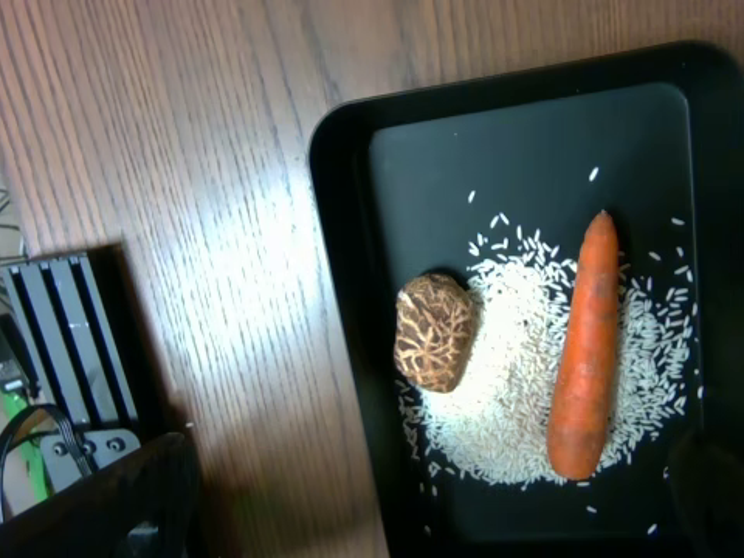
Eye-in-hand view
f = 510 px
What's the minimum gripper opening that fits around the carrot at (580, 400)?
Answer:
0.025 metres.
Determine the length of the carrot at (580, 400).
Answer:
0.133 metres.
distance camera the carrot at (580, 400)
Answer:
0.249 metres.
What is the depth value of the black tray at (639, 113)?
Answer:
0.237 metres.
